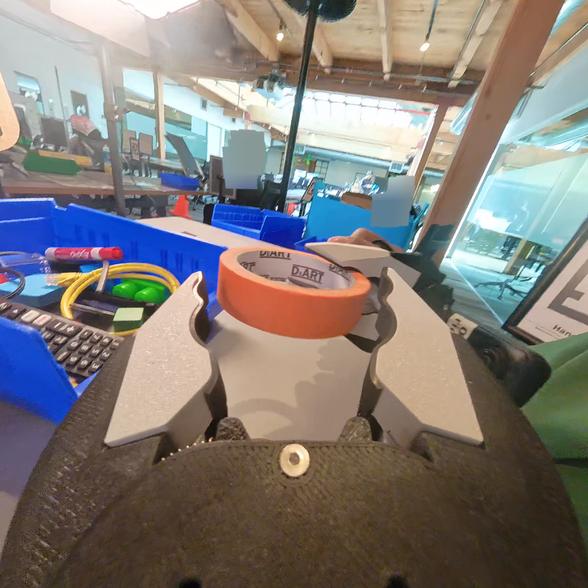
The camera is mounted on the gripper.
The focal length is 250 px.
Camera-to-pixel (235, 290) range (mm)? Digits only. 126
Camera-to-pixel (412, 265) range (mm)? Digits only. 198
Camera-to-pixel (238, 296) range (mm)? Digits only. 126
